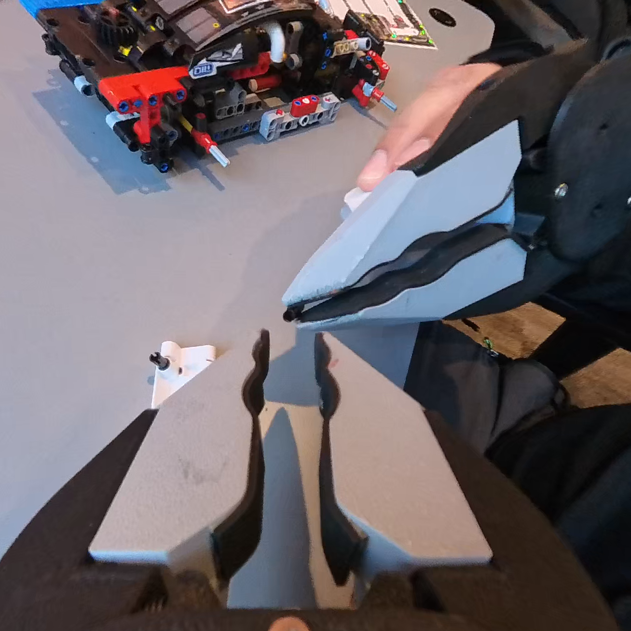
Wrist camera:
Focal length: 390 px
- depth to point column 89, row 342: 17.4 centimeters
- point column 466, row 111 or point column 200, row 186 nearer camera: Point column 466, row 111
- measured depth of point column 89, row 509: 6.4 centimeters
